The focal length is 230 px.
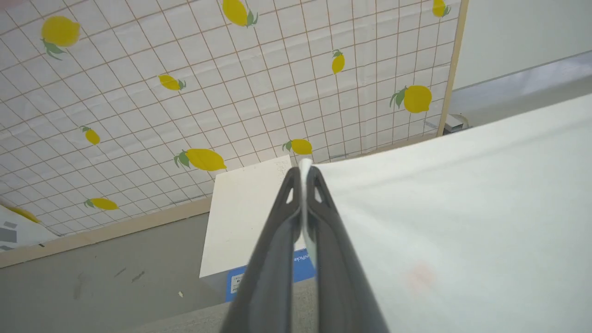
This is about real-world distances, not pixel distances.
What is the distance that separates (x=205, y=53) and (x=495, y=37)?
2.951ft

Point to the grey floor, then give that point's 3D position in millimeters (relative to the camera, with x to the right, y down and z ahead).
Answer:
(116,278), at (-529, 357, 658)

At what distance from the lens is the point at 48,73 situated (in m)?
0.43

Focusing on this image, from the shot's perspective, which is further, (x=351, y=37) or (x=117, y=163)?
(x=117, y=163)

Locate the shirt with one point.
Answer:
[462,208]

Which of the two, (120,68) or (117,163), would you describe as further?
(117,163)

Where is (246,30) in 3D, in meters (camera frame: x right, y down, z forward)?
(-0.094, -0.254, 0.450)

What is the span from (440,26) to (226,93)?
0.51m

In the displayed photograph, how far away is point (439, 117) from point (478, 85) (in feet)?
1.16

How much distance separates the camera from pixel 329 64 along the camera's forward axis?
0.52 metres

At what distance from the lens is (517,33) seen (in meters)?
0.72

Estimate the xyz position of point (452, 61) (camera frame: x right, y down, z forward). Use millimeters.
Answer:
(396, -244, 558)

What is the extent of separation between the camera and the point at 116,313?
0.58 metres

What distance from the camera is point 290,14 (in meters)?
0.44

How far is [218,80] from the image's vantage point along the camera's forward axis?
0.50 metres

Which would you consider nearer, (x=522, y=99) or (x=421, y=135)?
(x=421, y=135)

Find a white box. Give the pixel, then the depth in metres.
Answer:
[249,217], 0.524 metres

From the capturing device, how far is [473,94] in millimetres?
860

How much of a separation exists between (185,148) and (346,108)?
0.43 metres

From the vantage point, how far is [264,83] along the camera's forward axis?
20.50 inches
